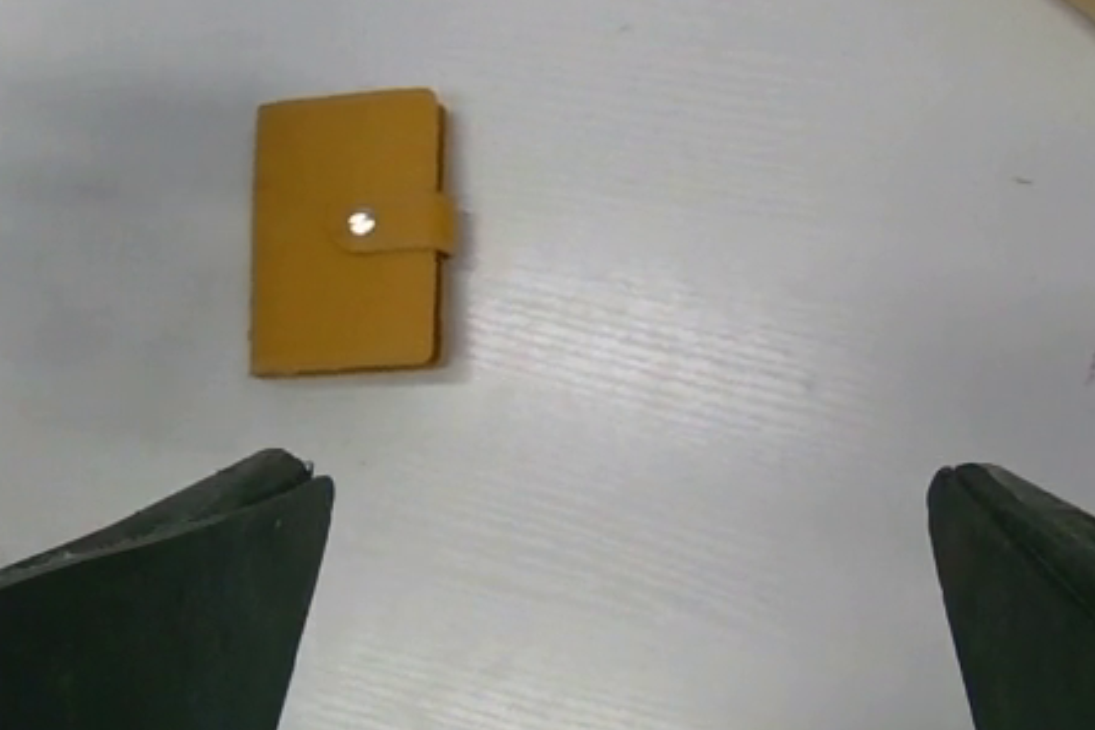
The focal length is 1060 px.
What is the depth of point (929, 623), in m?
0.348
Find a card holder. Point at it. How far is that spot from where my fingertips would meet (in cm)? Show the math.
Where the fingertips would meet: pixel (623, 485), depth ≈ 14.9 cm
Card holder: pixel (356, 214), depth ≈ 38.4 cm
Ahead = object depth - fingertip depth = 38.4 - 14.9 = 23.5 cm
Right of the fingertips ≈ -10.1 cm
Down from the fingertips ≈ -7.0 cm
Distance = sqrt(ahead^2 + right^2 + down^2) = sqrt(23.5^2 + (-10.1)^2 + (-7.0)^2) = 26.5 cm
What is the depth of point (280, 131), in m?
0.398
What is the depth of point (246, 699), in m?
0.121
